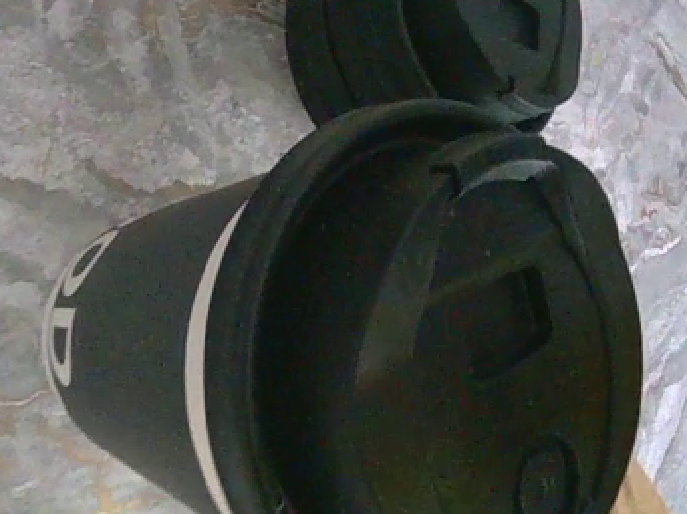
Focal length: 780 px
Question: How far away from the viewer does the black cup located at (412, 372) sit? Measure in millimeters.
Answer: 106

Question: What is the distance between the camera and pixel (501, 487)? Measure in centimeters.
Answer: 11.7

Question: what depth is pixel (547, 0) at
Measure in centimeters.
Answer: 24.9

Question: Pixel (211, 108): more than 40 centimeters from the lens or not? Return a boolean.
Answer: False

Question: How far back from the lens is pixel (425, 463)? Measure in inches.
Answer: 4.2

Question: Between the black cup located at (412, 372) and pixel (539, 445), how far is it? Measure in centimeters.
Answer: 3.3

